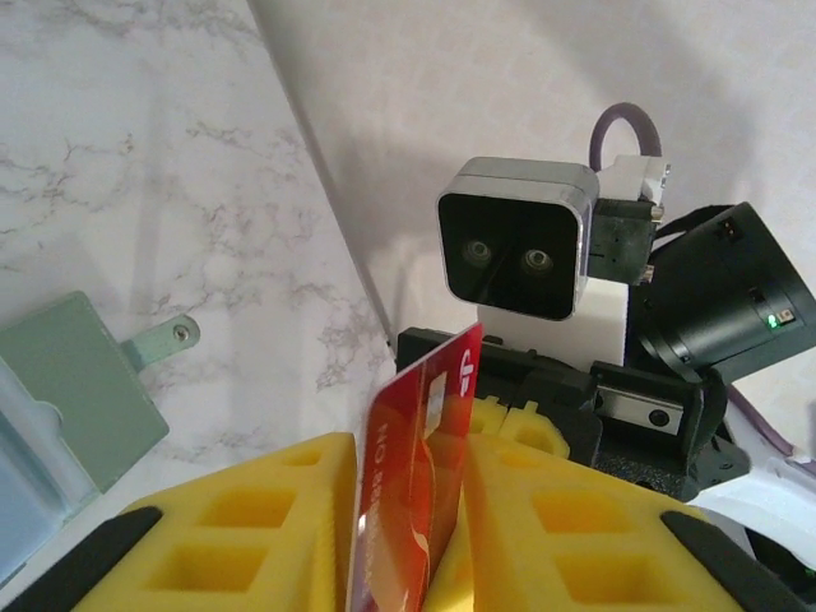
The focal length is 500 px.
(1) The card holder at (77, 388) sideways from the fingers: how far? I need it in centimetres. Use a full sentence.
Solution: The left/right displacement of the card holder at (77, 388) relative to the tool tip is 18.6cm to the left.
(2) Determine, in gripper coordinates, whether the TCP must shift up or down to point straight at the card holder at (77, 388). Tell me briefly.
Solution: The gripper should go down.
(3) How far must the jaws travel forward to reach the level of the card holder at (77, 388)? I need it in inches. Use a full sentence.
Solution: Only counting the approach direction, the card holder at (77, 388) is forward of the fingertip plane by 5.7in.
